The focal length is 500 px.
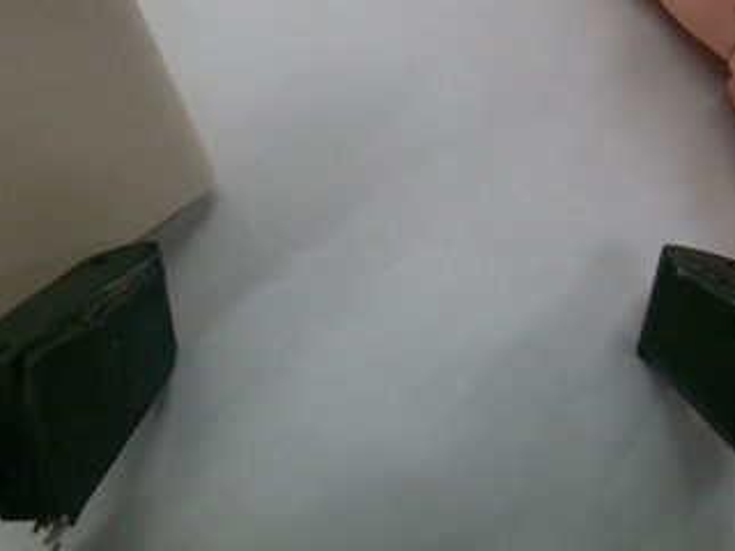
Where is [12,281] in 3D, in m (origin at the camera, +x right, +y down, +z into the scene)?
(-0.053, 0.001, 0.075)

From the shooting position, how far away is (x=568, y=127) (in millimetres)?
109

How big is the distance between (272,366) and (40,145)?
0.051 meters

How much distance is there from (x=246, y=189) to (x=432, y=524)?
0.071 m

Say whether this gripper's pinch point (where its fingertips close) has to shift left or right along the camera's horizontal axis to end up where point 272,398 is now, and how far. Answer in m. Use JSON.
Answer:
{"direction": "left", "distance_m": 0.029}

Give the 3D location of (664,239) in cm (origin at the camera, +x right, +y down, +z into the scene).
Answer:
(6.0, -0.7, 9.9)

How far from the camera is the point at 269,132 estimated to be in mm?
105

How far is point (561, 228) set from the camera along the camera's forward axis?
99 mm

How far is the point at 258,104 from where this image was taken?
0.108 meters

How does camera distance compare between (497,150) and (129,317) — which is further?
(497,150)

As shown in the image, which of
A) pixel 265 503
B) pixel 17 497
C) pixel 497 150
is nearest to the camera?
pixel 17 497

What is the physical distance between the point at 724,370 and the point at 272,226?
0.078 m

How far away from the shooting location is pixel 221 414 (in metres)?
0.083

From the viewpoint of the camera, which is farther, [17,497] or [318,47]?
[318,47]

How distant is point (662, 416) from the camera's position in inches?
3.32

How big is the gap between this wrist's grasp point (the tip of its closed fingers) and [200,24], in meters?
0.085

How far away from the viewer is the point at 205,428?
8.1 centimetres

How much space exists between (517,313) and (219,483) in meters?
0.060

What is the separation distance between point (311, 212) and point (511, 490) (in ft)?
0.211

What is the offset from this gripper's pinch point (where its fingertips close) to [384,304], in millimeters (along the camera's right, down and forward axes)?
(-9, -1, -21)

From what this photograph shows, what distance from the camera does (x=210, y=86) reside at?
109 mm

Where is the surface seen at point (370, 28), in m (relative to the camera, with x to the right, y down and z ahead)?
(0.001, -0.060, 0.120)

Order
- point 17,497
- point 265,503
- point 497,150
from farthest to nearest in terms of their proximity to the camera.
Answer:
point 497,150
point 265,503
point 17,497

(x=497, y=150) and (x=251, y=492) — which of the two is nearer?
(x=251, y=492)

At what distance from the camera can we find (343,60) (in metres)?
0.114

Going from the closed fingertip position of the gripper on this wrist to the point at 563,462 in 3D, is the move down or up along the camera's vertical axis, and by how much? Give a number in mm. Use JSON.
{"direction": "down", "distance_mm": 24}

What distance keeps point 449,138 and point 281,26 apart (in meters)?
0.051
